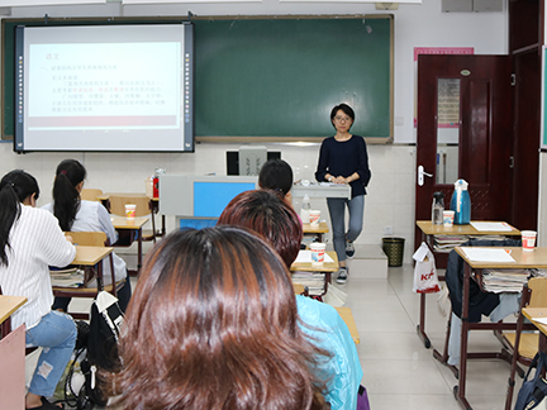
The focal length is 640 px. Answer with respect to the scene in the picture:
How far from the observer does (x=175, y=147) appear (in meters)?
6.87

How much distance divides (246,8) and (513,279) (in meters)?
4.56

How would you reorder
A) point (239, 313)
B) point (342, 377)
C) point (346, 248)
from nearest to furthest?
point (239, 313) → point (342, 377) → point (346, 248)

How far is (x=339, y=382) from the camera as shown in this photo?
164 cm

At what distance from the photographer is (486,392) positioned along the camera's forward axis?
11.5 feet

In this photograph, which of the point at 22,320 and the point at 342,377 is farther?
the point at 22,320

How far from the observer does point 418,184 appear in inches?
260

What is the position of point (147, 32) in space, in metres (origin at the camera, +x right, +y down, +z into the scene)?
(-1.34, -1.83, 6.80)

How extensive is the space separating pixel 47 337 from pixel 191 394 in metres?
2.45

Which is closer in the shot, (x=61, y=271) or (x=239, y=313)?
(x=239, y=313)

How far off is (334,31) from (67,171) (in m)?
3.60

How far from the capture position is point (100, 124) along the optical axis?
273 inches

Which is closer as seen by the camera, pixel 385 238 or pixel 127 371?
pixel 127 371

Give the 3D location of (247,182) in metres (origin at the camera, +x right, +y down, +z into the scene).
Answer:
(-0.18, -0.15, 4.40)

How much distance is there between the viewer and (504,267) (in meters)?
3.19

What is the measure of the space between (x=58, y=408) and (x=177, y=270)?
272cm

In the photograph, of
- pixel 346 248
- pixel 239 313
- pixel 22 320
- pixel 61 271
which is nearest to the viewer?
pixel 239 313

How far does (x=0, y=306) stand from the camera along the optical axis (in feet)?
8.14

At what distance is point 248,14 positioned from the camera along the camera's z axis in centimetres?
681

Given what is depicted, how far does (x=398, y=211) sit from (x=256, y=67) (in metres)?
2.16

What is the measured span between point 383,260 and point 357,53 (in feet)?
7.13

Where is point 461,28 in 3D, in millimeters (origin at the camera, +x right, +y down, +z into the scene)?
(1968, -1849, 6777)

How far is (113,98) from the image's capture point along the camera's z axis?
6920 millimetres
